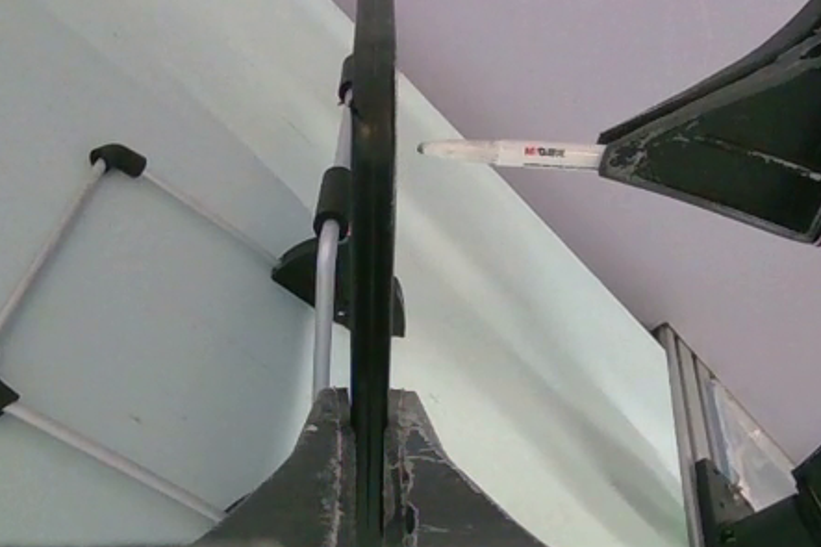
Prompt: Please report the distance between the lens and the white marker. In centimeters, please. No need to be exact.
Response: 32

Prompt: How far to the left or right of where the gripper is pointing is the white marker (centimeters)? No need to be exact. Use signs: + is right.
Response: 5

